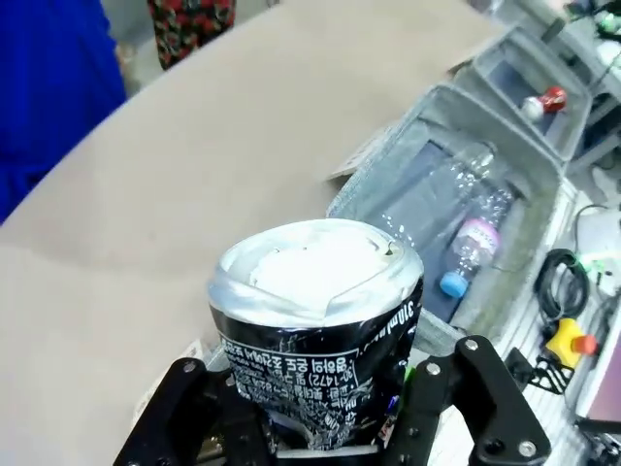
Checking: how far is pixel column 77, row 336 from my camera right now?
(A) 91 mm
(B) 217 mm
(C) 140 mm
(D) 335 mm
D
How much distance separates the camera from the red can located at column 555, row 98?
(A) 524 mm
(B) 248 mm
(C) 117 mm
A
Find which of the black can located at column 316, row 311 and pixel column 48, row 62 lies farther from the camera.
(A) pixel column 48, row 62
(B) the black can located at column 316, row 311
A
